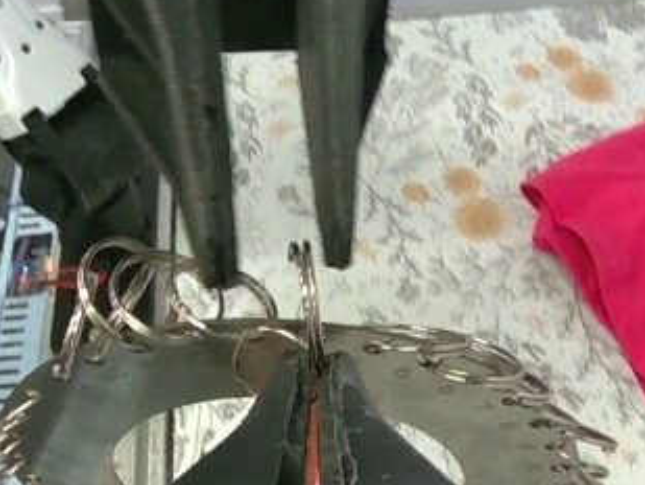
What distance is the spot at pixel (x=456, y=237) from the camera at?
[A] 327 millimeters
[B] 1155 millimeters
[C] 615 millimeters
C
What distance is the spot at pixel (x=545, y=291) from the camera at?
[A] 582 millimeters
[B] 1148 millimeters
A
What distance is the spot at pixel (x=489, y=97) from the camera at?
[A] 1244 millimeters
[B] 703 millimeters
B
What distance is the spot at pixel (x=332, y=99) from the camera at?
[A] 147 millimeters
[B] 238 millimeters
A
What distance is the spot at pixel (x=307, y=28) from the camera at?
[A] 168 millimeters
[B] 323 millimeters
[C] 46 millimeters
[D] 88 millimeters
A
